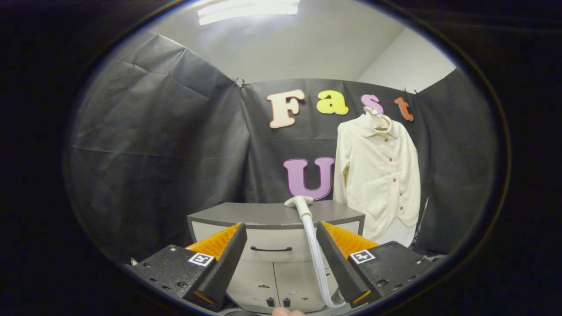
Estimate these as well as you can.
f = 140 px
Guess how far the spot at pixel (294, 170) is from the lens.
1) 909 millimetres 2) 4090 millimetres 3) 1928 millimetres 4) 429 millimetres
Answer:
1
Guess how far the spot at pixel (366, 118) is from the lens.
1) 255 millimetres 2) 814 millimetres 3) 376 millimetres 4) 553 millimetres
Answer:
4
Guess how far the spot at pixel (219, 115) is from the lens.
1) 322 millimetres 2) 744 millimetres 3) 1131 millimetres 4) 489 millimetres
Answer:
2
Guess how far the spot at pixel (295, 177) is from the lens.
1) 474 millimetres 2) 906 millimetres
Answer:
2
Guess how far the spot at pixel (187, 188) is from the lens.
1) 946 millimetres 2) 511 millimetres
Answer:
2
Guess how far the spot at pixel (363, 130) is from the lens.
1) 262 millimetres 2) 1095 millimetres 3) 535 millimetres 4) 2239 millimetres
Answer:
3
